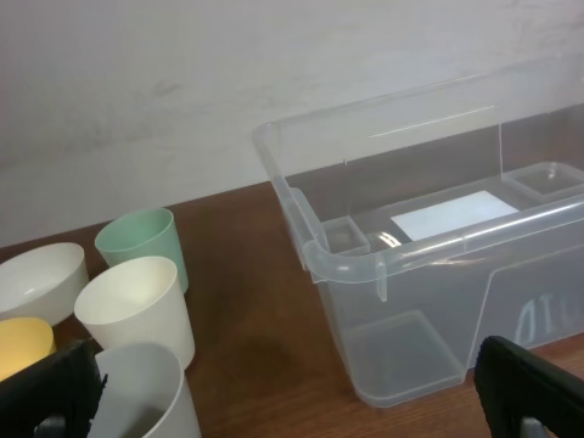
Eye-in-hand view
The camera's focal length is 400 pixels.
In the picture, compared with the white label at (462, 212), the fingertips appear lower.
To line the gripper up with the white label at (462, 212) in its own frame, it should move 193 mm to the right and 117 mm down.
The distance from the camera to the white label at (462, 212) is 447 mm.
